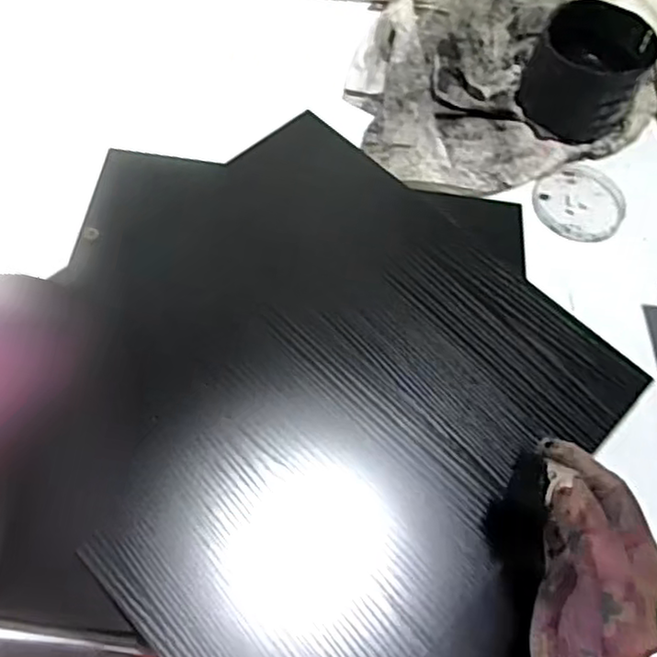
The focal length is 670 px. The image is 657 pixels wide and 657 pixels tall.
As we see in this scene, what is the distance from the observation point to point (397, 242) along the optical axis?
1.830ft

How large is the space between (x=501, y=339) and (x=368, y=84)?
1.034 ft

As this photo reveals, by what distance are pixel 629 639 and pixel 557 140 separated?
0.480 m

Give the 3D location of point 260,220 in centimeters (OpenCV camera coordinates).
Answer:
(-5.6, -8.8, 54.2)

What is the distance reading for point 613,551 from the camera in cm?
35.3

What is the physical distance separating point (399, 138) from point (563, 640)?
46.3 centimetres

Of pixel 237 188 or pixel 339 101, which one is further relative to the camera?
pixel 339 101

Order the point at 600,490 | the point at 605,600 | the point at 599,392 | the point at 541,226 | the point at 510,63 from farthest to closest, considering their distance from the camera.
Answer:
the point at 510,63 > the point at 541,226 > the point at 599,392 > the point at 600,490 > the point at 605,600

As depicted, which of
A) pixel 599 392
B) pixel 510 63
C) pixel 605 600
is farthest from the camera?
pixel 510 63

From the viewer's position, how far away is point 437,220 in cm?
58.0

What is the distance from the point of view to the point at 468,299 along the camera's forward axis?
0.540 metres

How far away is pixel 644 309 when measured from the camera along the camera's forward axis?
1.973 feet

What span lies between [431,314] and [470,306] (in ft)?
0.112

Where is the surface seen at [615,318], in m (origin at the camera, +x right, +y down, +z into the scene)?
(0.247, -0.009, 0.590)

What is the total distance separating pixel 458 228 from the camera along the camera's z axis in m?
0.581

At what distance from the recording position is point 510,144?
0.668 m

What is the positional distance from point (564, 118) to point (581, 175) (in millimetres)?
57

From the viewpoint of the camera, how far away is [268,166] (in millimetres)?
560

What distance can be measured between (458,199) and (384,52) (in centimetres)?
19.9

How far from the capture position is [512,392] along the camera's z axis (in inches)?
19.73

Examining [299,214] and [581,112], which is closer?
[299,214]

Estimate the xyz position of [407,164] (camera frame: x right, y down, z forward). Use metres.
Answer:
(0.076, -0.159, 0.647)

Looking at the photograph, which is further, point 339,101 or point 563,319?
point 339,101
